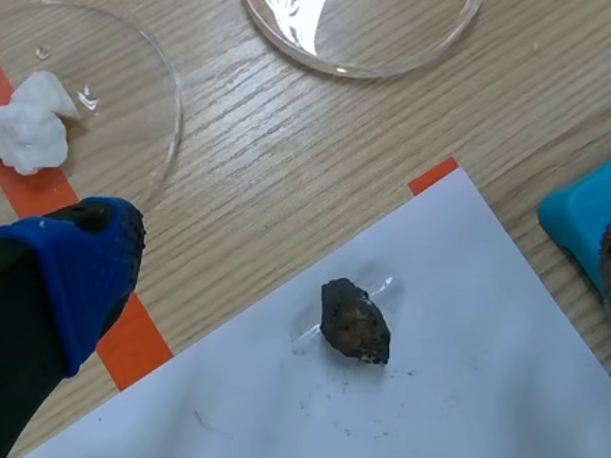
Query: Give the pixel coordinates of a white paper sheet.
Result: <489, 441>
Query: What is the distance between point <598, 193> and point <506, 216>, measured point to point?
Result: 3.0 cm
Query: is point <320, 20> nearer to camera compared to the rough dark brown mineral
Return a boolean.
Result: false
